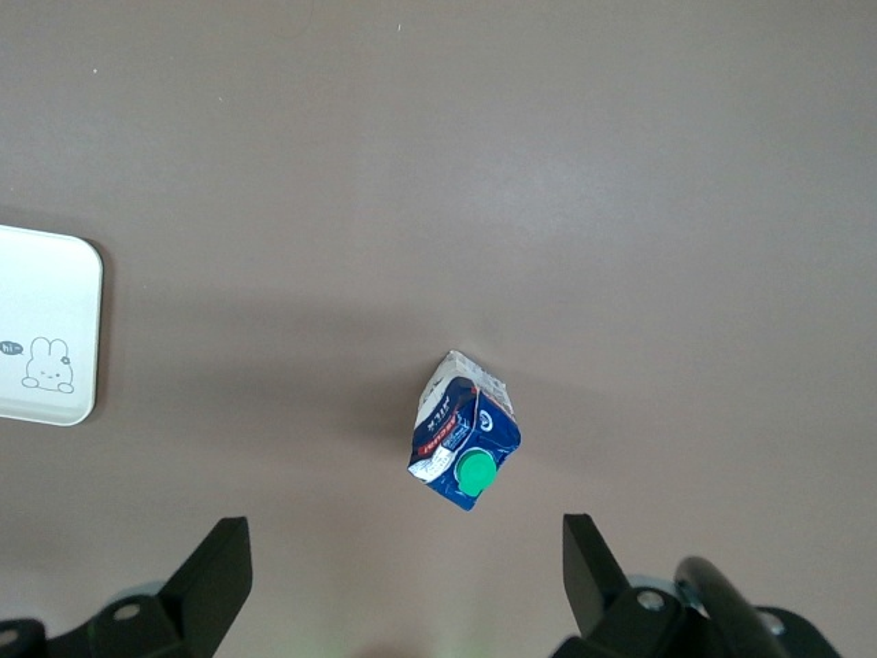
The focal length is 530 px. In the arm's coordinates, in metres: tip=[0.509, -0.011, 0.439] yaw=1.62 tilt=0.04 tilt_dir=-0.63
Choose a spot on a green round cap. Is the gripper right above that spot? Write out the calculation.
Green round cap: at (476, 469)
Going straight down, the gripper lands at: (439, 324)
Error right in the picture ≈ 0.033 m
Error up in the picture ≈ -0.089 m
Picture right, in the arm's axes = (cos(yaw), sin(yaw)) = (cos(1.62), sin(1.62)) = (-0.049, 0.999)
Picture up, in the arm's axes = (-sin(yaw), cos(yaw)) = (-0.999, -0.049)
Move = error right · picture right + error up · picture up = 0.033 · (-0.049, 0.999) + (-0.089) · (-0.999, -0.049) = (0.087, 0.037) m
New position = tip + move = (0.509, -0.011) + (0.087, 0.037) = (0.596, 0.026) m
Distance to move = √(0.087² + 0.037²) = 0.095 m
Lined up (within 0.02 m)? 0.095 ≥ 0.02, so no
